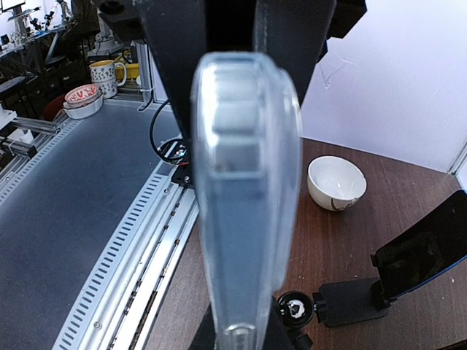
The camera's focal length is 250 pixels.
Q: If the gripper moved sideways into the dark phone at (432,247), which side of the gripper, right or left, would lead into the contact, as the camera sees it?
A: Right
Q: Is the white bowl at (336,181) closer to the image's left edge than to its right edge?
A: No
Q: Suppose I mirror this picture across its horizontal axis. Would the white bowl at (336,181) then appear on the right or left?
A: Right
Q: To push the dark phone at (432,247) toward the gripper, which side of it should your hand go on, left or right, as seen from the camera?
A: Right
